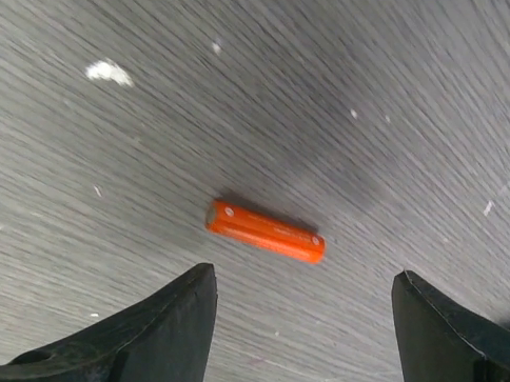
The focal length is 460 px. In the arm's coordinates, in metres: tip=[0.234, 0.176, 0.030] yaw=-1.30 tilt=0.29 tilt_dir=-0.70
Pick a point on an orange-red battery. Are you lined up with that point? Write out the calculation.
Orange-red battery: pixel (233, 222)
Going straight down, the gripper lands at: (293, 242)
Error right in the image ≈ -0.020 m
Error up in the image ≈ 0.013 m
Image right, in the arm's axes = (cos(yaw), sin(yaw)) = (cos(-1.30), sin(-1.30)) = (0.267, -0.964)
Image up, in the arm's axes = (-sin(yaw), cos(yaw)) = (0.964, 0.267)
Move = error right * image right + error up * image up = -0.020 * (0.267, -0.964) + 0.013 * (0.964, 0.267) = (0.007, 0.023) m
Goal = tip + move = (0.234, 0.176) + (0.007, 0.023) = (0.241, 0.199) m
Distance to move = sqrt(0.007^2 + 0.023^2) = 0.024 m
Lined up (within 0.02 m)? 0.024 >= 0.02, so no
